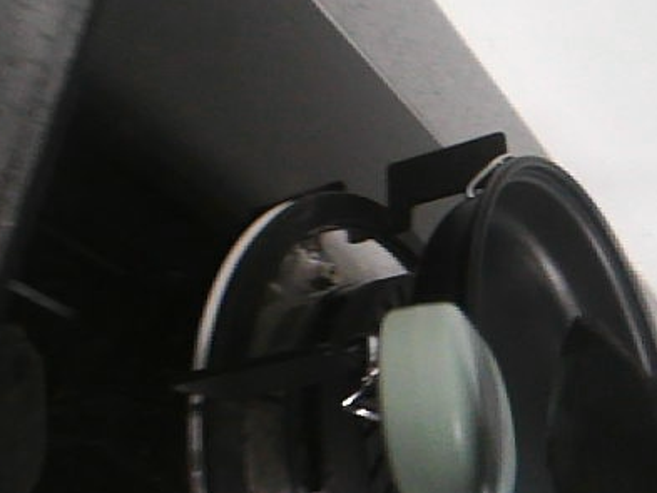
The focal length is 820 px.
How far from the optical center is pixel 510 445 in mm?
147

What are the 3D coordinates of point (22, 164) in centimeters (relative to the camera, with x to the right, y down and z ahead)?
(-7.9, -2.1, 21.1)

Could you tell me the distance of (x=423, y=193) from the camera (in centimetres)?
31.2

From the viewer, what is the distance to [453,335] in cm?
14.0

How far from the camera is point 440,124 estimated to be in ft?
1.421

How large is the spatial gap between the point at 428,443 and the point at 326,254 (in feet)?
0.528

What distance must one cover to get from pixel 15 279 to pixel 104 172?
45mm

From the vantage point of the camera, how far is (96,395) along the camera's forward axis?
213mm

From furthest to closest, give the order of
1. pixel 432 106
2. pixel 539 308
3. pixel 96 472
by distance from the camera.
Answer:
pixel 432 106 > pixel 539 308 > pixel 96 472

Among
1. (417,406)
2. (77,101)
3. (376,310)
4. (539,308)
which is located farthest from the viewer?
(539,308)

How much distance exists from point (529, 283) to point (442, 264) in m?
0.081

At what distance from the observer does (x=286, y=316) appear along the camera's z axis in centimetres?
26.4

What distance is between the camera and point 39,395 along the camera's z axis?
0.335 feet

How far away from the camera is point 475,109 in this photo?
481 millimetres

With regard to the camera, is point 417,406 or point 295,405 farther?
point 295,405

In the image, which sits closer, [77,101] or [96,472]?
[96,472]

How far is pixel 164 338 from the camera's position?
23.7cm

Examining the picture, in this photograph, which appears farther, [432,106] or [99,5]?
[432,106]

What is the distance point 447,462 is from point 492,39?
0.397 m

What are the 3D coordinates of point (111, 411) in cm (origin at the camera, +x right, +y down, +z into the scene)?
(-5.7, 4.3, 21.6)

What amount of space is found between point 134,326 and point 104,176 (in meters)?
0.044

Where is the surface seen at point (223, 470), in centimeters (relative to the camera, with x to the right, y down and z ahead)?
(-2.8, 6.0, 22.4)

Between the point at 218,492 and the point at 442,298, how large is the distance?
3.11 inches
